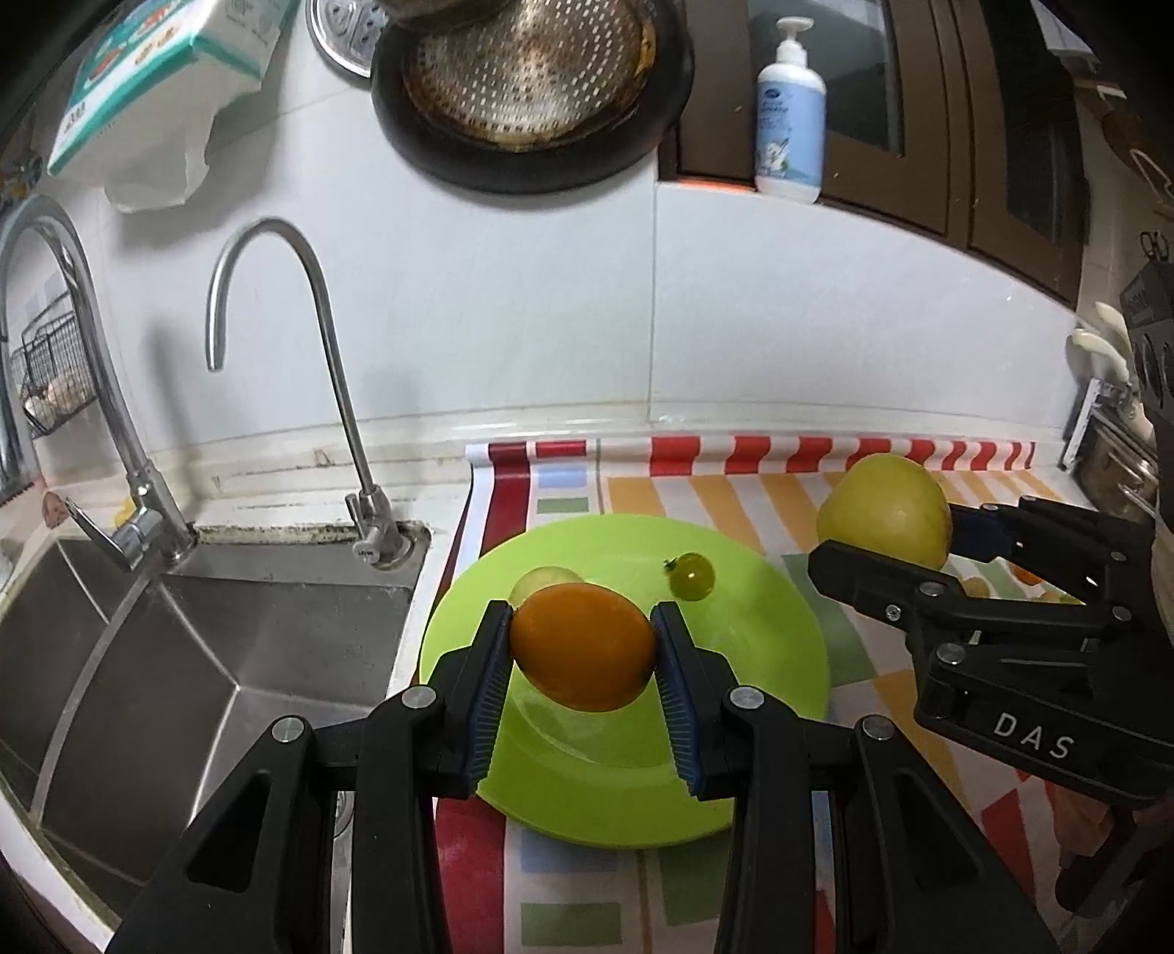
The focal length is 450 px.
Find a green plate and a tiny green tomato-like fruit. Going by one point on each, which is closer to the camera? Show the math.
Green plate: at (771, 660), depth ≈ 21.8 cm
Tiny green tomato-like fruit: at (692, 575), depth ≈ 25.7 cm
Depths: 21.8 < 25.7
Closer to the camera: green plate
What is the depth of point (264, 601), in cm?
29.3
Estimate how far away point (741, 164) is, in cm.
30.5
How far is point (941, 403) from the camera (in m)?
0.375
